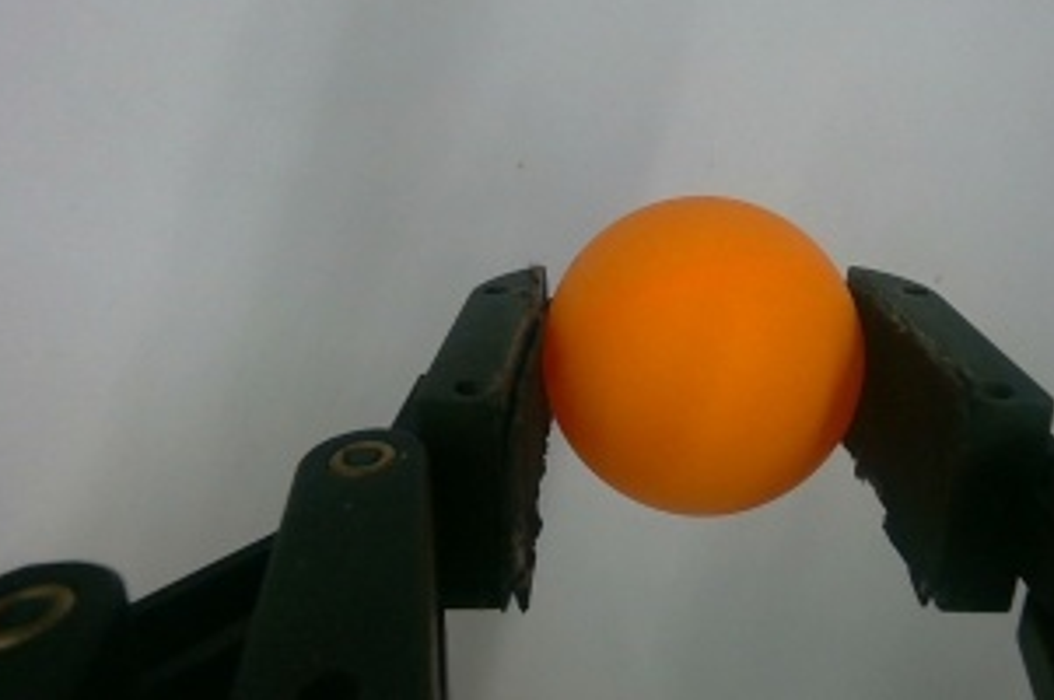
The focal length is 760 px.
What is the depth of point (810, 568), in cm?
22.7
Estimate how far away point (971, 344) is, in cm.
7.4
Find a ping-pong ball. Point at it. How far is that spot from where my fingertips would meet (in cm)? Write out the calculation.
Where the fingertips would meet: at (695, 330), depth ≈ 11.4 cm
Ping-pong ball: at (705, 330), depth ≈ 7.6 cm
Forward = object depth - fingertip depth = 7.6 - 11.4 = -3.8 cm
Right of the fingertips ≈ -0.2 cm
Down from the fingertips ≈ -0.2 cm
Total distance = √(forward² + right² + down²) = √((-3.8)² + (-0.2)² + (-0.2)²) = 3.8 cm
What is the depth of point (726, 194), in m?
0.229
